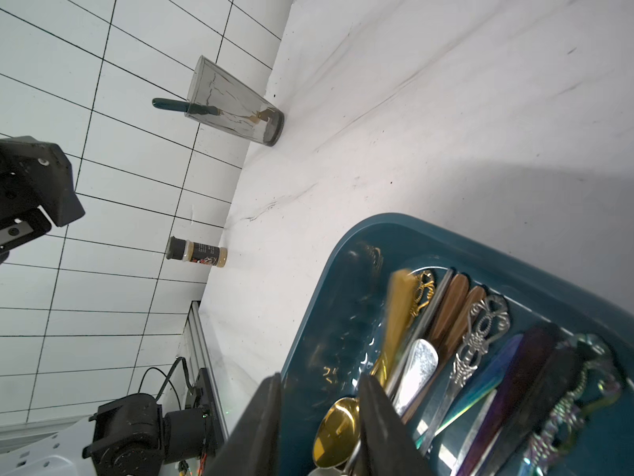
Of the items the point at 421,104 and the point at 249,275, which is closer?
the point at 421,104

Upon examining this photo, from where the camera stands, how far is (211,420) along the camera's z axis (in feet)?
1.364

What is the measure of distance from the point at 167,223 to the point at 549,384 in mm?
643

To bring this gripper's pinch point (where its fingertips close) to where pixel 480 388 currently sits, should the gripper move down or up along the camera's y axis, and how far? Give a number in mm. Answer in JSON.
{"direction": "down", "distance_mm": 26}

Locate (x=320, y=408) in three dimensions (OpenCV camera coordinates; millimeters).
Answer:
(3, 128, 215)

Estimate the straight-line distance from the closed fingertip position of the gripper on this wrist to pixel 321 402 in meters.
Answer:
0.138

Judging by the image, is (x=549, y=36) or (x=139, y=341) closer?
(x=549, y=36)

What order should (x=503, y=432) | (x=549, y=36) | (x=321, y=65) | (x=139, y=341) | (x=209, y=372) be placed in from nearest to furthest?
1. (x=503, y=432)
2. (x=549, y=36)
3. (x=321, y=65)
4. (x=209, y=372)
5. (x=139, y=341)

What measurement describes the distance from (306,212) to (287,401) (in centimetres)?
19.8

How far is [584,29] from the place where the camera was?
0.142 metres

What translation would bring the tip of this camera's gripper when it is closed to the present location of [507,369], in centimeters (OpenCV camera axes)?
(9.6, 1.2, 4.0)

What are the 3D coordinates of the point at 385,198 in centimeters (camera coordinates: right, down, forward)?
(6.0, -3.3, 23.3)

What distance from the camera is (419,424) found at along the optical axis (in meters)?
0.165

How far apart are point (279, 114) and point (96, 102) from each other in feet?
1.072

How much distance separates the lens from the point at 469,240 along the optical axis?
0.110 m

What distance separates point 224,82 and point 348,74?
18.4 centimetres

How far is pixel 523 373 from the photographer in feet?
0.424

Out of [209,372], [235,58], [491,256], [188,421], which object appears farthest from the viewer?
[235,58]

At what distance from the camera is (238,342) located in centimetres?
41.8

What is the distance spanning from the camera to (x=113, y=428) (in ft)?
1.125

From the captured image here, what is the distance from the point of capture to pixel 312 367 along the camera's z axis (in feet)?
0.646

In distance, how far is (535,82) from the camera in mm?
156

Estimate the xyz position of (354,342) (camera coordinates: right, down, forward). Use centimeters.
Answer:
(2.8, 7.5, 20.4)

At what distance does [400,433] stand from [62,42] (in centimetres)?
65.5

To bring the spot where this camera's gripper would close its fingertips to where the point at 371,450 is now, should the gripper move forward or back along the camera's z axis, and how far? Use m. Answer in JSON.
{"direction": "back", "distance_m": 0.026}

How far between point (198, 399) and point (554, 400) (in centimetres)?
51.1

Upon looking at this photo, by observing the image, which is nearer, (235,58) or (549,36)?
(549,36)
